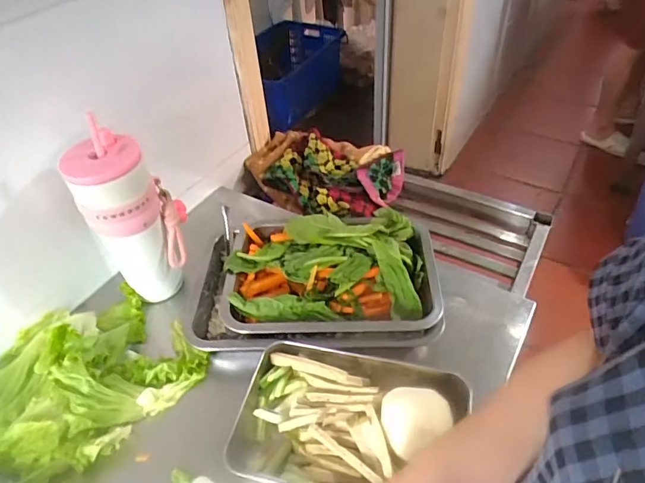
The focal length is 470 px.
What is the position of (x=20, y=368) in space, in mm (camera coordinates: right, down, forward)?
(-341, 144, 534)

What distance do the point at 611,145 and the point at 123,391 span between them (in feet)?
8.734

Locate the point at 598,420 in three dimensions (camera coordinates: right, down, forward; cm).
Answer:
(11.8, 7.7, 20.2)

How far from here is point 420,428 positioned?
43.6 cm

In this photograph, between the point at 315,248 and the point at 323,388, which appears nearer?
the point at 323,388

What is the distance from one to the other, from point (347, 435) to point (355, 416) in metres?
0.020

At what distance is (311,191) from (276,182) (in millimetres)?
66

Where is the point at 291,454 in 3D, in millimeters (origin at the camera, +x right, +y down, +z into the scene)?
(-32, 215, 478)

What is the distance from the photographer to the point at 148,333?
641 mm

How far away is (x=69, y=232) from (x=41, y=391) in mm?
213

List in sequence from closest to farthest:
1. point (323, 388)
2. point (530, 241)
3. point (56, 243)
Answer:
point (323, 388) → point (56, 243) → point (530, 241)

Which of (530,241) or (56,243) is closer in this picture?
(56,243)

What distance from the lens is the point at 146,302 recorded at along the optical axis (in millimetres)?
645

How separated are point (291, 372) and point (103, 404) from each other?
0.203 metres

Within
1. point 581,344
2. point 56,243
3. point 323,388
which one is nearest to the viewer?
point 581,344

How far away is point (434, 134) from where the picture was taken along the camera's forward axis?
2.200 m

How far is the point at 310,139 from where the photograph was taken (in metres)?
0.830

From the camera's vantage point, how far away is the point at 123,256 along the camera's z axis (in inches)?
23.43

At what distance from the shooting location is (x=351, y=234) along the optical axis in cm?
60.6

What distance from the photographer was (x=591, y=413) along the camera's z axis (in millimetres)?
207

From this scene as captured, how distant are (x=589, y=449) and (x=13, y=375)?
565 mm

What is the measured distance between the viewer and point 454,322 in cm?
58.5

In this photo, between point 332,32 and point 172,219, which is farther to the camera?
point 332,32
